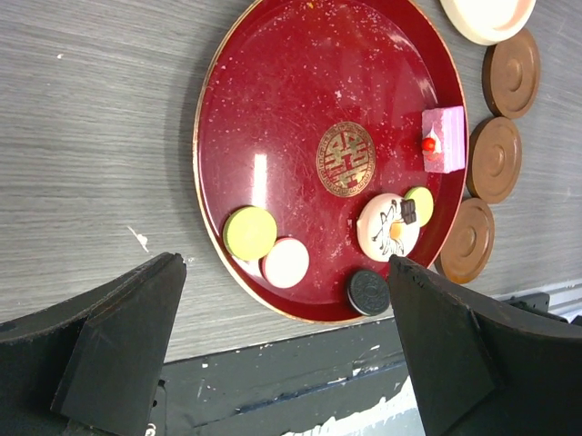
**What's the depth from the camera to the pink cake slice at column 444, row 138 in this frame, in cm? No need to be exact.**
About 36 cm.

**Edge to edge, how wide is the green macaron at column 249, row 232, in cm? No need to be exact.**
About 4 cm.

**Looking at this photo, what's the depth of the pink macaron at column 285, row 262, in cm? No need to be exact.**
About 31 cm.

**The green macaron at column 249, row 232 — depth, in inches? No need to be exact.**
About 11 in.

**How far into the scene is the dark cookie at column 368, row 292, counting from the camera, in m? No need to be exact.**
About 0.34 m.

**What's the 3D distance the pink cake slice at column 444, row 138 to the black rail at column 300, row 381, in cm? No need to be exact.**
About 28 cm.

